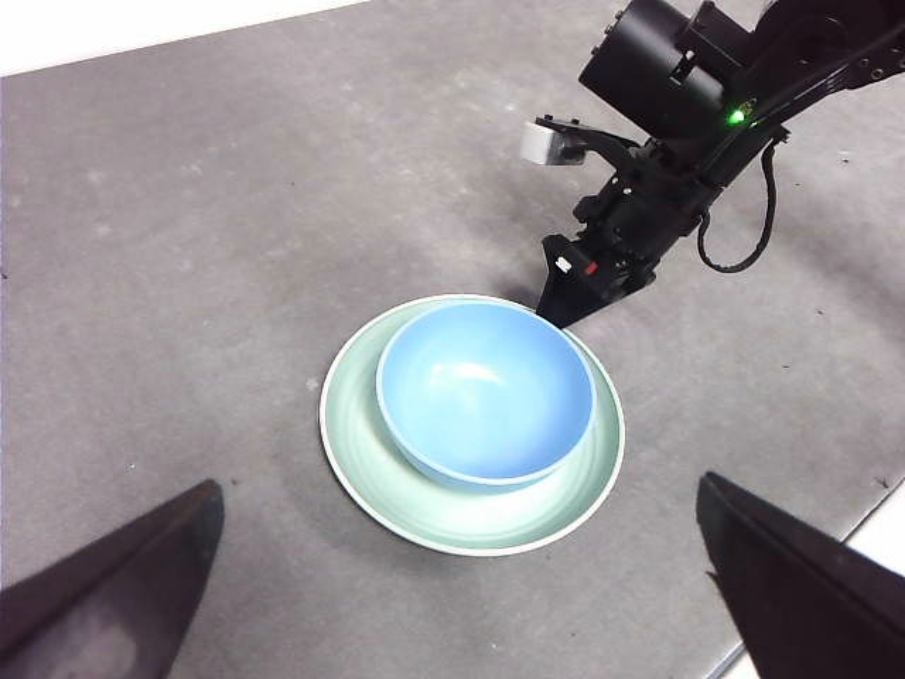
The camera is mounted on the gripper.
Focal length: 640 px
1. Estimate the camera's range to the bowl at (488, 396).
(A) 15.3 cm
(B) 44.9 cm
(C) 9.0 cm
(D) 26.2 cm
(B)
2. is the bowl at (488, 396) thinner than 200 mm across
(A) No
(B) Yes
(B)
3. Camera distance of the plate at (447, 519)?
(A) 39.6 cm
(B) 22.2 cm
(A)
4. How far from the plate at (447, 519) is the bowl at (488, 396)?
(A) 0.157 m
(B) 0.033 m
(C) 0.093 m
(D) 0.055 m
(C)
